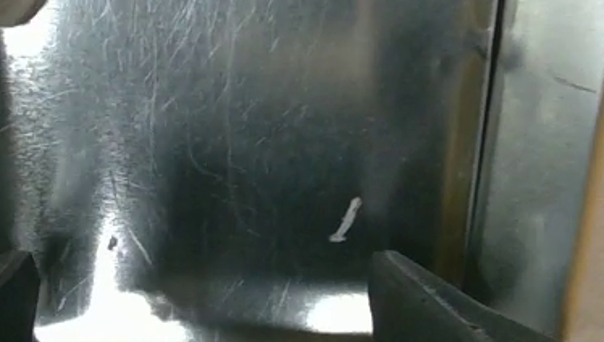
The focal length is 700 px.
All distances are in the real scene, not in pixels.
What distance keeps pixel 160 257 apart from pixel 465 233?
0.223ft

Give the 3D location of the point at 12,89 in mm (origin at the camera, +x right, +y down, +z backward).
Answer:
(-63, -18, -145)

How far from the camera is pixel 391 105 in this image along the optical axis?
153mm

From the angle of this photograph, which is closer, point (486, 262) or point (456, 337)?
point (456, 337)

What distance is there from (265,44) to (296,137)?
21 millimetres

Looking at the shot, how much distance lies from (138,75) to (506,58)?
76 mm

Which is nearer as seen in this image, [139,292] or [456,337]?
[456,337]

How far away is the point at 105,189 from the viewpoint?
0.499 feet

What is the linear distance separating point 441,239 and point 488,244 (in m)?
0.011

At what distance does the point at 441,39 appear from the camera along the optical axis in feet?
0.492

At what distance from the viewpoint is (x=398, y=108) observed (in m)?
0.153

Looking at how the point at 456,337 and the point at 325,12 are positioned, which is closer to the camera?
the point at 456,337

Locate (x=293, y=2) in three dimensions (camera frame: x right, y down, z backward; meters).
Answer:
(-0.002, -0.035, -0.146)

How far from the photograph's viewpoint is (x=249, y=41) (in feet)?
0.484

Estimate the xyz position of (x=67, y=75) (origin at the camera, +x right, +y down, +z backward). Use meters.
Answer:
(-0.050, -0.021, -0.146)

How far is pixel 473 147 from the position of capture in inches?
6.15

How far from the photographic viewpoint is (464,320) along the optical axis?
0.104 metres

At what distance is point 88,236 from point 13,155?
0.080 ft

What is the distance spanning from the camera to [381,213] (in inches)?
6.21

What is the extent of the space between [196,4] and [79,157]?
0.042 metres

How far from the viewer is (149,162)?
152 mm
